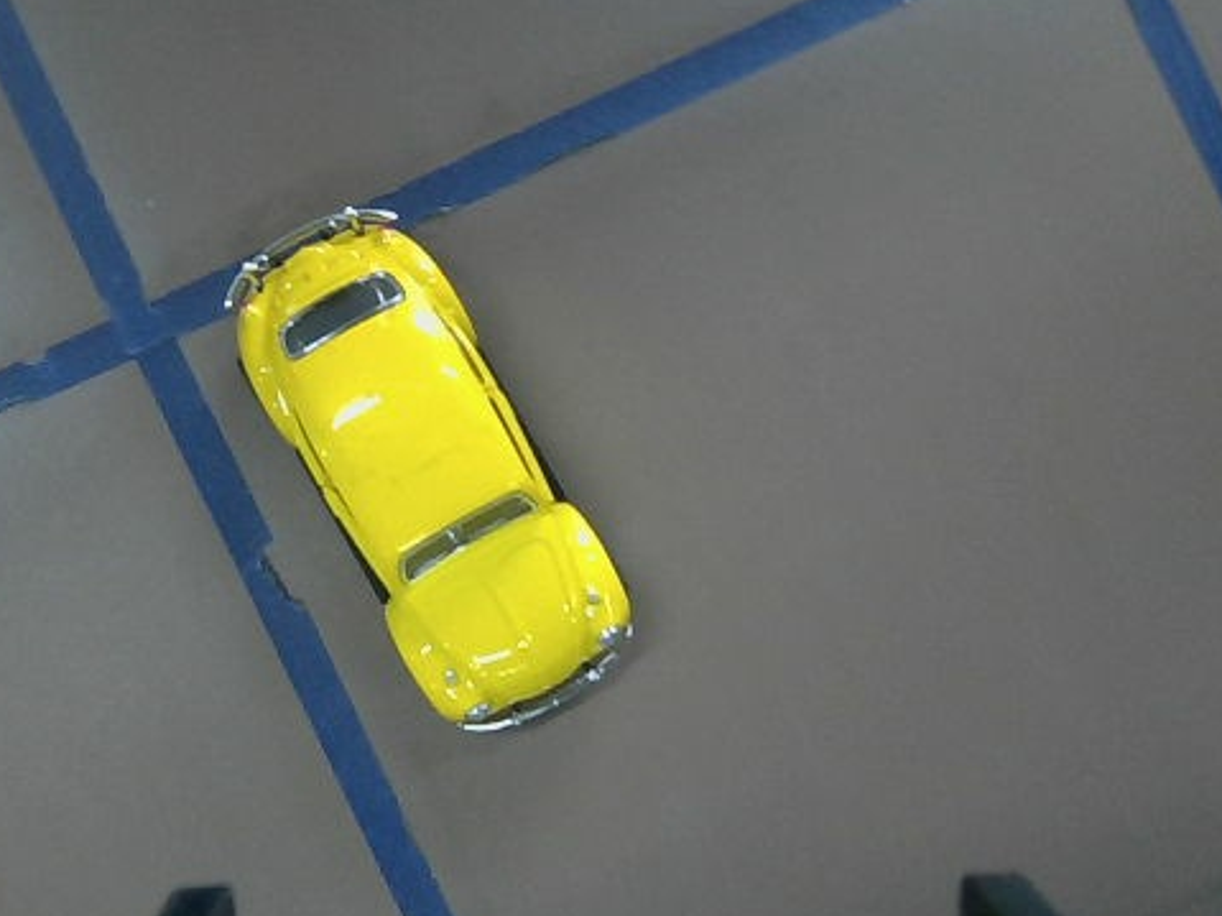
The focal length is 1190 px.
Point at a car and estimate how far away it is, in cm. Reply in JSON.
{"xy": [501, 588], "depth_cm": 23.9}
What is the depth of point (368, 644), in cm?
26.6
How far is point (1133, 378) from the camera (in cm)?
26.9
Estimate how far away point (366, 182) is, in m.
0.268
